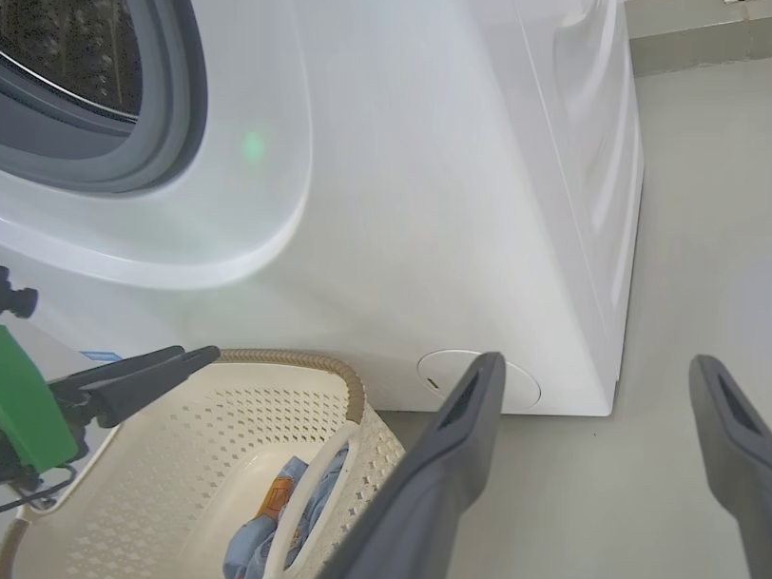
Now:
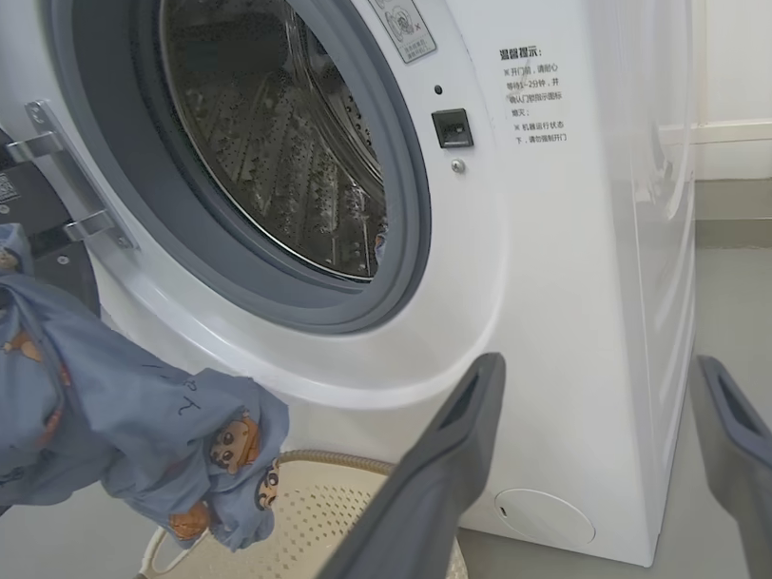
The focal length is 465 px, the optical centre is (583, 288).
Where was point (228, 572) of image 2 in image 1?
[138, 501]
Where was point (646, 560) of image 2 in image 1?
[604, 409]
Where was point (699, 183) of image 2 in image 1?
[632, 3]
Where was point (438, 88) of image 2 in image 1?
out of view
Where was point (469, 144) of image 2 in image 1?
out of view
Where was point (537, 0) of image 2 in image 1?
out of view
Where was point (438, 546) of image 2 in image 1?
on the gripper
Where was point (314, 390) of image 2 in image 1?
[159, 278]
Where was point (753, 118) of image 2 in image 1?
out of view
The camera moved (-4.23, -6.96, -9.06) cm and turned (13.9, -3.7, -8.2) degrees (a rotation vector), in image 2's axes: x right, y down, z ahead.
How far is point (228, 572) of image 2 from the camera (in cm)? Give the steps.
Match in image 1: (138, 501)
Lens distortion: too large to triangulate
Depth: about 47.5 cm
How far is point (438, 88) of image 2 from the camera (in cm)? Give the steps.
Match in image 1: out of view, so can't triangulate
Depth: about 26.2 cm
